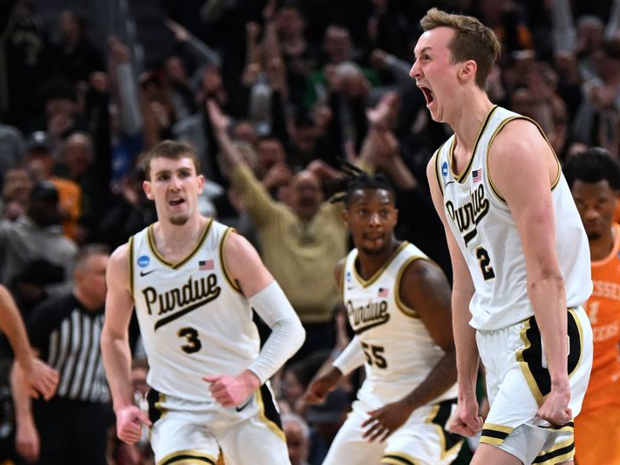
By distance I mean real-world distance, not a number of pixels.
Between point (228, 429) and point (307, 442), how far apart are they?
448cm

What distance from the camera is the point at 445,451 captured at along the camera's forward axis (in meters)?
12.0

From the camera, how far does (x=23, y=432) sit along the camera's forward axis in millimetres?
14432

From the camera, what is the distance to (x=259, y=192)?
19.7 m

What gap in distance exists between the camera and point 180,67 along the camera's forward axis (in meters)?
25.7

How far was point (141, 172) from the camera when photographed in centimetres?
1896

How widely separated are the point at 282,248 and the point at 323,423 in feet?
10.8

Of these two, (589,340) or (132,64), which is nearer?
(589,340)

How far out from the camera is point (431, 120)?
20.9m

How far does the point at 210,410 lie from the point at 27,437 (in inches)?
125

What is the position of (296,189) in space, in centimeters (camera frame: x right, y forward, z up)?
(-12, 1961, 36)

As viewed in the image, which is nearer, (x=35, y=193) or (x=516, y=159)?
(x=516, y=159)

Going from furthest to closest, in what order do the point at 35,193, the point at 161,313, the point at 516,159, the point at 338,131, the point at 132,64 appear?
the point at 132,64
the point at 338,131
the point at 35,193
the point at 161,313
the point at 516,159

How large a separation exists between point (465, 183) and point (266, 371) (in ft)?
9.47

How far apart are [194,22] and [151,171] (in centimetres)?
1715

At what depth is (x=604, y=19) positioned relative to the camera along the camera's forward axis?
29215 millimetres

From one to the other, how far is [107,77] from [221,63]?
1.68 metres

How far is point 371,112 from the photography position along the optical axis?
20127mm

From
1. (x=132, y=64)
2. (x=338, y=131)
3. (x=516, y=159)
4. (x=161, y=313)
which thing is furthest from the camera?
(x=132, y=64)

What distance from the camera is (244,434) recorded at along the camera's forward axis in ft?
37.7

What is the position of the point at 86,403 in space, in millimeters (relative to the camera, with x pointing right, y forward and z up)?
(-1615, 16948, -1237)

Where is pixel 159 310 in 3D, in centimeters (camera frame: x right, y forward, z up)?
(-75, 1163, -39)

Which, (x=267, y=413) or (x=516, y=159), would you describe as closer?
(x=516, y=159)
